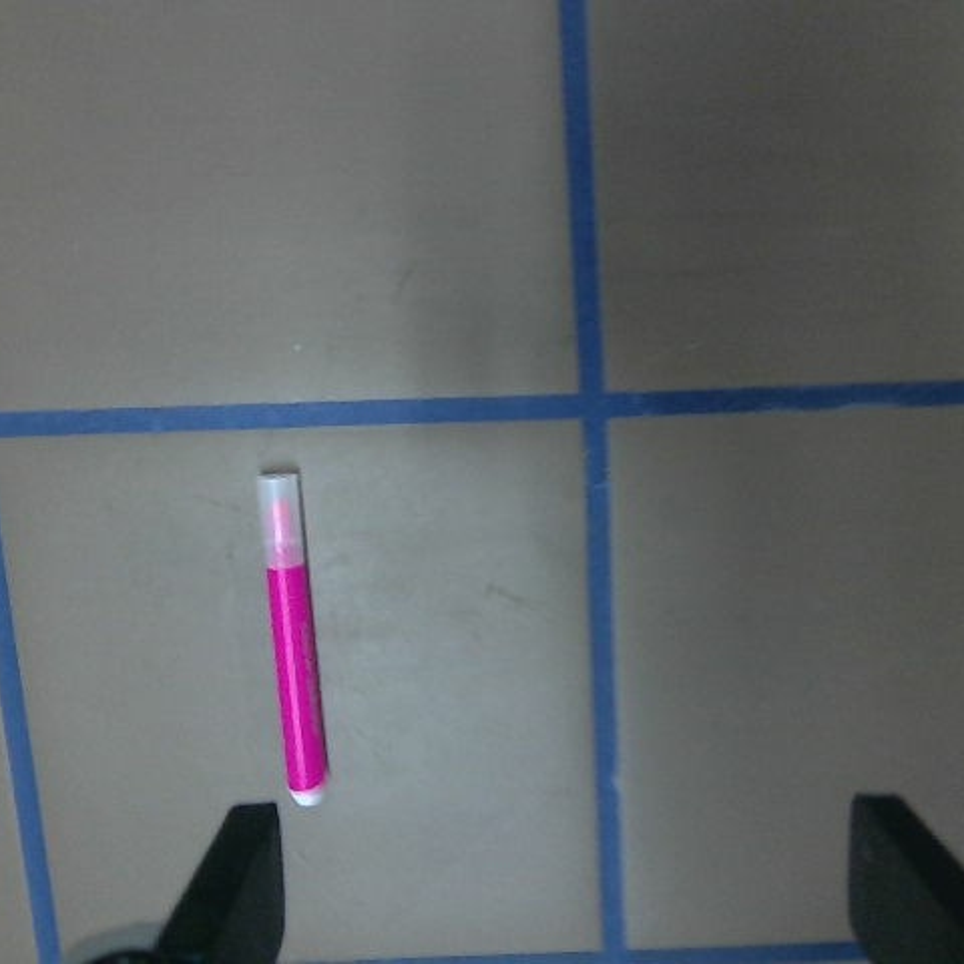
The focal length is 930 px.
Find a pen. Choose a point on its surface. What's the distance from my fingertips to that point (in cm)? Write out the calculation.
Where the fingertips would meet: pixel (559, 818), depth ≈ 16.0 cm
Pen: pixel (278, 487), depth ≈ 34.8 cm
Ahead = object depth − fingertip depth = 34.8 − 16.0 = 18.8 cm
Right of the fingertips ≈ -9.2 cm
Down from the fingertips ≈ -5.6 cm
Straight-line distance = √(ahead² + right² + down²) = √(18.8² + (-9.2)² + (-5.6)²) = 21.7 cm
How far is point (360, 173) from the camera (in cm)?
33.1
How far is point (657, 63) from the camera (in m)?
0.33
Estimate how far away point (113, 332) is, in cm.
34.1
